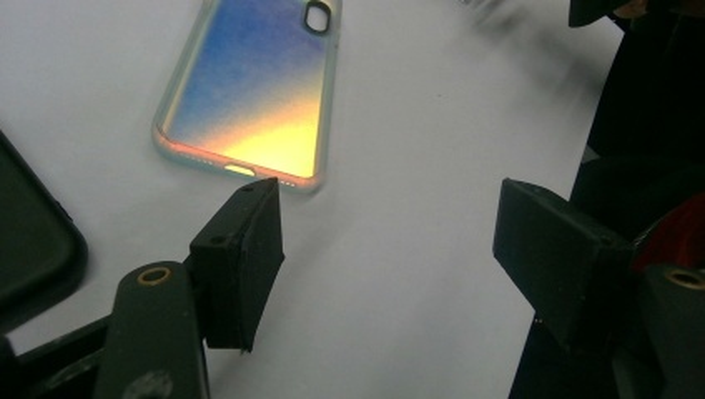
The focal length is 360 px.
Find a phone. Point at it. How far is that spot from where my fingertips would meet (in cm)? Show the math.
Where the fingertips would meet: pixel (384, 206), depth ≈ 11.2 cm
Phone: pixel (243, 118), depth ≈ 17.3 cm
Forward = object depth - fingertip depth = 17.3 - 11.2 = 6.1 cm
Right of the fingertips ≈ -6.2 cm
Down from the fingertips ≈ -4.1 cm
Total distance = √(forward² + right² + down²) = √(6.1² + (-6.2)² + (-4.1)²) = 9.6 cm
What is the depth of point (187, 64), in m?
0.17
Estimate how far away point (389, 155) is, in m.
0.20
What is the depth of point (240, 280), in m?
0.07
